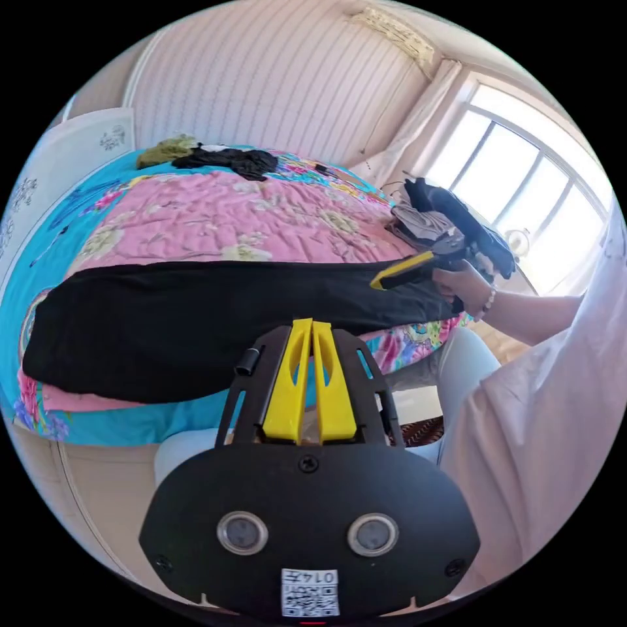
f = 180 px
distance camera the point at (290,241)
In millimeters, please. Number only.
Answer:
495
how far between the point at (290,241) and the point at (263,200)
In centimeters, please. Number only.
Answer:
31.8
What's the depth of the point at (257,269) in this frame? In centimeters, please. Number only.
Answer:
37.4
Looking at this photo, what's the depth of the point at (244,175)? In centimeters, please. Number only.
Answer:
71.6
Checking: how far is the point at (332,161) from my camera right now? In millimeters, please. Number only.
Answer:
1795
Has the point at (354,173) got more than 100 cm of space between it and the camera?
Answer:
yes
